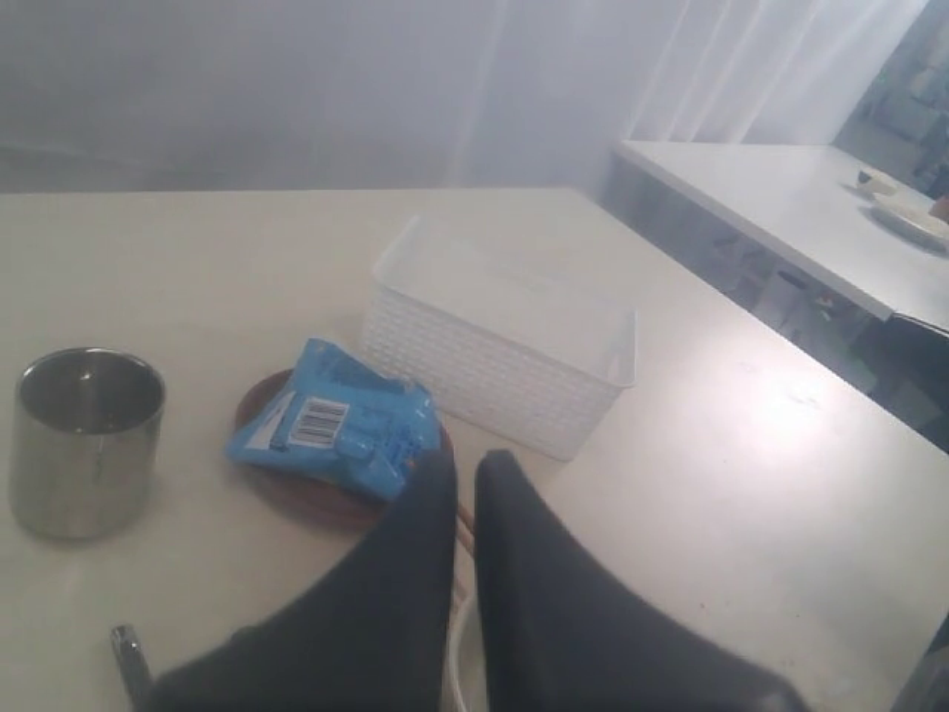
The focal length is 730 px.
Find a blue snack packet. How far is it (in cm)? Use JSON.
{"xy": [337, 433], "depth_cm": 44.5}
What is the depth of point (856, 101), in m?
2.25
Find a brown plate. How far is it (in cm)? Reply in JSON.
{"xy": [319, 506], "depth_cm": 44.5}
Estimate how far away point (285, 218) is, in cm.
77.9
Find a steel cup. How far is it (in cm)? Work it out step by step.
Pixel: (88, 447)
Endpoints: (74, 540), (95, 348)
Size in pixels = √((95 - 74)² + (540 - 348)²) = 193 px
Real size ≈ 10.0 cm
Distance from the camera = focal length × real size / size in pixels = 730 × 10.0 / 193 = 37.8 cm
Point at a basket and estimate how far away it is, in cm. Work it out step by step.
Pixel: (490, 378)
Endpoints: (376, 286), (620, 391)
Size in pixels = √((620 - 376)² + (391 - 286)²) = 266 px
Real size ≈ 19.5 cm
Distance from the camera = focal length × real size / size in pixels = 730 × 19.5 / 266 = 53.5 cm
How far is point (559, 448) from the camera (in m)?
0.58
